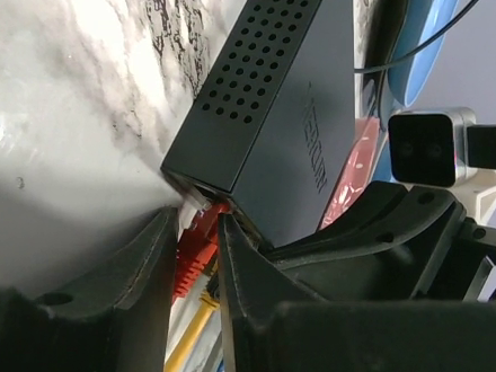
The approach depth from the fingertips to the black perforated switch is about 0.03 meters.
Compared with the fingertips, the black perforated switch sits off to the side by 0.03 meters to the right.
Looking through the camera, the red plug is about 0.15 meters away.
